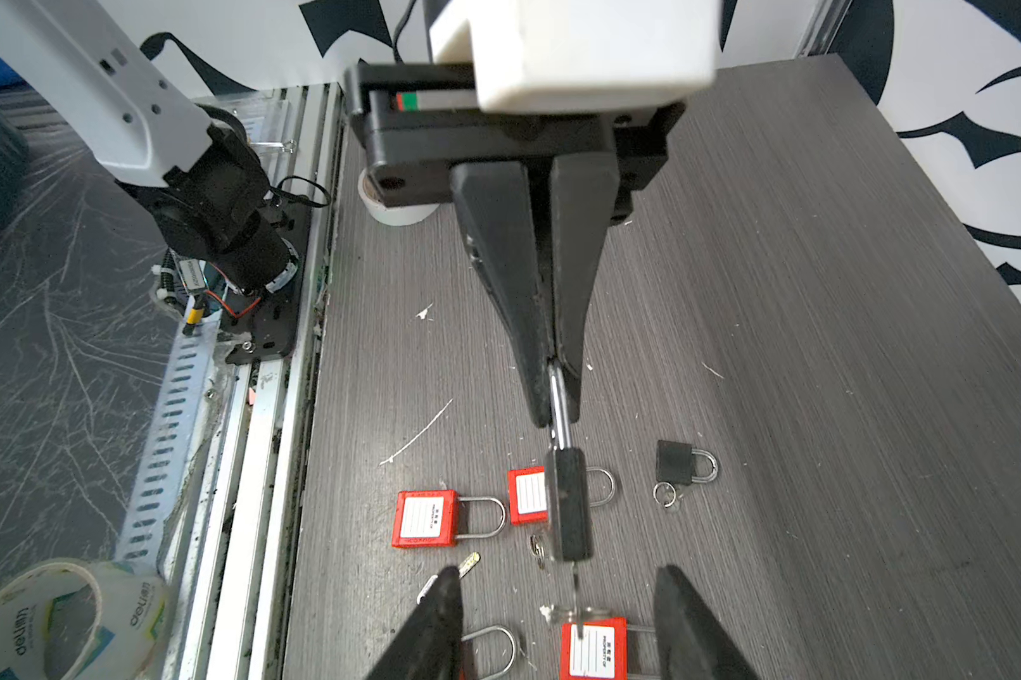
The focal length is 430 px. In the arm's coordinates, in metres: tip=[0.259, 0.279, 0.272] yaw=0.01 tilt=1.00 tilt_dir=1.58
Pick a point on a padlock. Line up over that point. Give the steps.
Padlock: pixel (427, 510)
Where the gripper would land: (559, 600)
Error right in the picture ≈ -0.103 m
Error up in the picture ≈ 0.058 m
Picture right, in the arm's axes = (cos(yaw), sin(yaw)) = (cos(0.01), sin(0.01)) = (1.000, 0.010)
Picture up, in the arm's axes = (-sin(yaw), cos(yaw)) = (-0.010, 1.000)
Move = error right × picture right + error up × picture up = -0.103 × (1.000, 0.010) + 0.058 × (-0.010, 1.000) = (-0.104, 0.057) m
Target = tip + move = (0.259, 0.279) + (-0.104, 0.057) = (0.155, 0.336) m
Length of the move = √((-0.104)² + 0.057²) = 0.119 m
Lined up already (within 0.02 m)? 0.119 ≥ 0.02, so no
